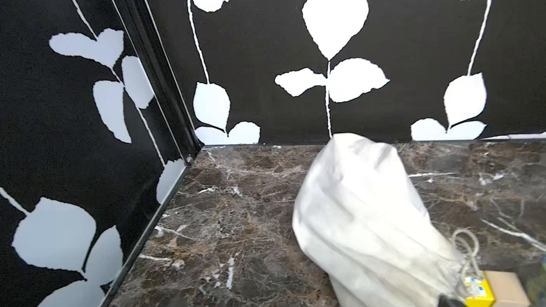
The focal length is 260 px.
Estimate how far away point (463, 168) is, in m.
0.43
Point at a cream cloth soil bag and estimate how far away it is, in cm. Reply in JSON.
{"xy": [364, 231], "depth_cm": 25.9}
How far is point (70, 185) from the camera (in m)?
0.31
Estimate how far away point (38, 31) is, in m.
0.28
